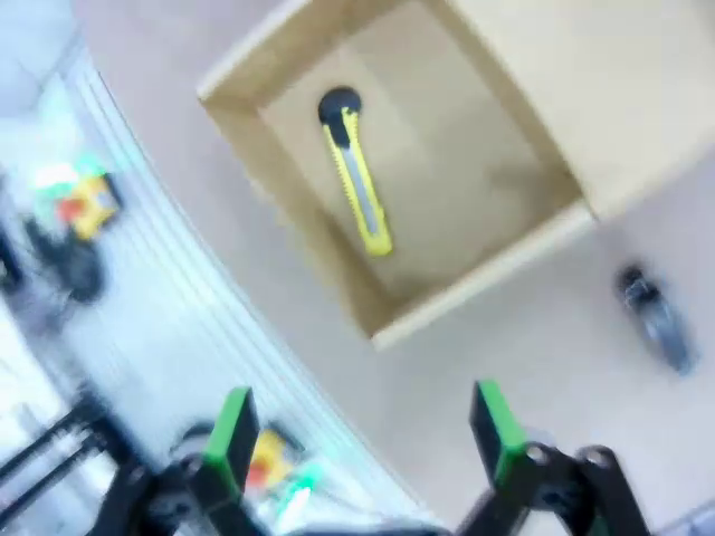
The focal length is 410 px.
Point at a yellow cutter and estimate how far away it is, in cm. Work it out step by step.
Position in the image: (358, 188)
Opposite edges: (335, 88), (373, 254)
Apparent span = sqrt((373 - 335)^2 + (254 - 88)^2) = 170 px
Actual span ≈ 14.8 cm
Depth = focal length * actual span / apparent span = 410 * 14.8 / 170 = 35.7 cm
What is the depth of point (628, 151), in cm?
20.6
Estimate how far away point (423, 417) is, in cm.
39.5
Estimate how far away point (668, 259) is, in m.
0.286
